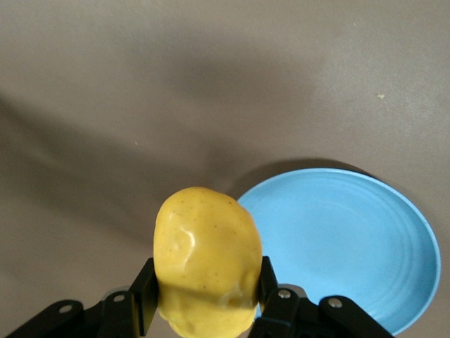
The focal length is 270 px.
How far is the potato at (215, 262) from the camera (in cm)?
12.6
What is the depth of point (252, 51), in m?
0.228
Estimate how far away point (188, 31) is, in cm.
23.5
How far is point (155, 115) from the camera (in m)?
0.267
